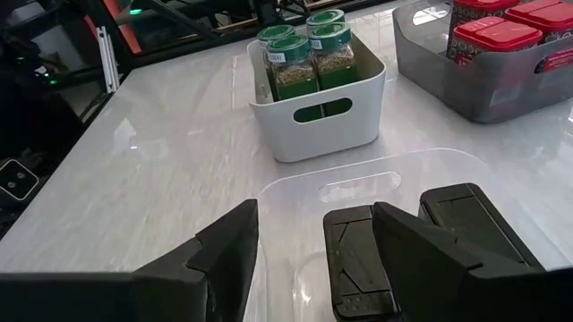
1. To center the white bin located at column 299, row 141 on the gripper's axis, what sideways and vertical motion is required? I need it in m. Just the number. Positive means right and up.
(0.002, -0.033)
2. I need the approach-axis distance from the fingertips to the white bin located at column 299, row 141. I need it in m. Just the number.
0.202
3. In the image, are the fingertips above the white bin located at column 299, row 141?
no
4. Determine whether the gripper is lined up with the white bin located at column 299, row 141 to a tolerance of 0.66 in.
no
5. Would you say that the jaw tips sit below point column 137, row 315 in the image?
no
